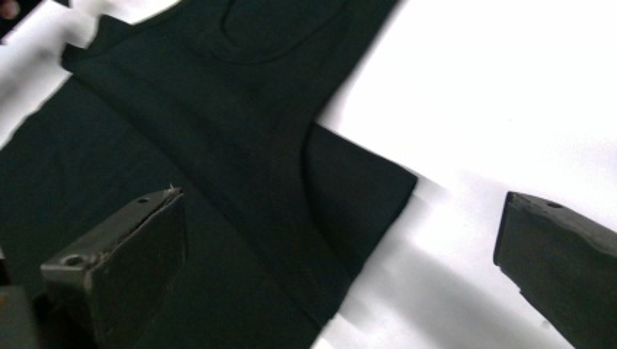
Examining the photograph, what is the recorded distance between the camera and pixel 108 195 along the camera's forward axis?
0.226 m

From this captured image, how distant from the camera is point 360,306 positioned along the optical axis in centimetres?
13.6

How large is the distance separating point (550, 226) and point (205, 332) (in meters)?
0.149

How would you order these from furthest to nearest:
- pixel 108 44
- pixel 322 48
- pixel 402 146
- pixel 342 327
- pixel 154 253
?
pixel 108 44 > pixel 322 48 > pixel 402 146 > pixel 342 327 > pixel 154 253

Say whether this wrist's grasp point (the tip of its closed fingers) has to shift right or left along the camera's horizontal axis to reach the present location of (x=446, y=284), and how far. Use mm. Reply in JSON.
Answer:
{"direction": "right", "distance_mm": 47}

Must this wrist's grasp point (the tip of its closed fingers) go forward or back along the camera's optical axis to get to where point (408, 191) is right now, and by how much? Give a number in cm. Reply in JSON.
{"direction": "forward", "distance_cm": 3.4}

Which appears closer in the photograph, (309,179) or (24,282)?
(309,179)

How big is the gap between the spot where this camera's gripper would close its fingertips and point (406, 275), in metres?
0.053

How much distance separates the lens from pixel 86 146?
262mm

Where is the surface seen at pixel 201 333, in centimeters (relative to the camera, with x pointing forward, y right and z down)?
(15.4, -5.2, 7.8)

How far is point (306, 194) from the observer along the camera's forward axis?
165 millimetres

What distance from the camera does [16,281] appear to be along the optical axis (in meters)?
0.225

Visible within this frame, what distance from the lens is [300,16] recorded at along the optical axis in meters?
0.226

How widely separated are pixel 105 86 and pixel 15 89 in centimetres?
17.3

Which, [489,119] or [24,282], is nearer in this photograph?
[489,119]

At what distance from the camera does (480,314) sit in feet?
0.392

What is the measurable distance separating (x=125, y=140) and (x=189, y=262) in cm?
12.8

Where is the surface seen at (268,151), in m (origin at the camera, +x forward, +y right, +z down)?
(0.184, -0.023, -0.014)

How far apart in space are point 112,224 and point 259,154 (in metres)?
0.120

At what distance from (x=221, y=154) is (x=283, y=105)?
0.049m

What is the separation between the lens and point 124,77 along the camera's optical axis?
27.8 centimetres

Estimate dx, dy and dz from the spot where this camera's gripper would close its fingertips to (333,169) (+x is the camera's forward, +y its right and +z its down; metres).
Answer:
(0.052, 0.005, -0.012)

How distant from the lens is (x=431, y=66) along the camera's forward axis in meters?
0.174

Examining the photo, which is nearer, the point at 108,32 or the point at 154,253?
the point at 154,253

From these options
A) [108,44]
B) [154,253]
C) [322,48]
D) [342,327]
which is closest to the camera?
[154,253]

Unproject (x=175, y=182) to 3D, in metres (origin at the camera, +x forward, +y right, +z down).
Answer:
(0.204, -0.085, 0.004)

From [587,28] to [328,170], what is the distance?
0.466 feet
